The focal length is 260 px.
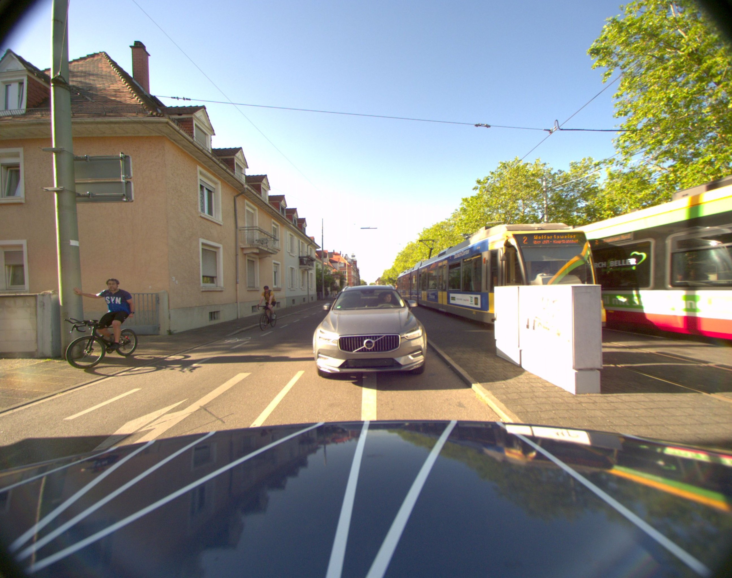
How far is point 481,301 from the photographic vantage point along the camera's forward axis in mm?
8345

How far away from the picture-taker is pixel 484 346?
6566 millimetres

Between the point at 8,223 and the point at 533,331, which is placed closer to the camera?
the point at 533,331

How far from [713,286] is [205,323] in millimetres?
15393

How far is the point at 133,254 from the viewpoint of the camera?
921 centimetres

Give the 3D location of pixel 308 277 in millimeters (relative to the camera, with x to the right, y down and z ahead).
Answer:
(-6925, -1694, 30371)

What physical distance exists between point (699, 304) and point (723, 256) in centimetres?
101

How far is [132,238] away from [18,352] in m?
4.74

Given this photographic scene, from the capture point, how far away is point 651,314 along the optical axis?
6.25 metres

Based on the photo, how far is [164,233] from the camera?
9.21m

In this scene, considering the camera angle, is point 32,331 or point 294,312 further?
point 294,312

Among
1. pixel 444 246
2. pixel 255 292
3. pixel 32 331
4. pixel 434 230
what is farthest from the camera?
pixel 434 230

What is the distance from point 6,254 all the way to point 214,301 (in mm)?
6877

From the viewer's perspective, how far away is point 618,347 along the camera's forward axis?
622 centimetres

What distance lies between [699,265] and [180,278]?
14.9m

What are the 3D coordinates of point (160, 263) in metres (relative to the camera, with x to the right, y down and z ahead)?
(-7.44, -1.03, 9.23)

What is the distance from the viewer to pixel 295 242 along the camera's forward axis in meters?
25.1

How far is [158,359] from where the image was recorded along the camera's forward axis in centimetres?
678

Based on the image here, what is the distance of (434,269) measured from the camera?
14265mm

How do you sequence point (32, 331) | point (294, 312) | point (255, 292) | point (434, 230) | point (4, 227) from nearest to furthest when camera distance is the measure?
point (32, 331) < point (4, 227) < point (255, 292) < point (294, 312) < point (434, 230)

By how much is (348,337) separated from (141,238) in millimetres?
9779

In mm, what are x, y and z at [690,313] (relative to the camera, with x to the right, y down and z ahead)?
(6941, 473, 5522)

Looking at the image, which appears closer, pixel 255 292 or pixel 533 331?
pixel 533 331
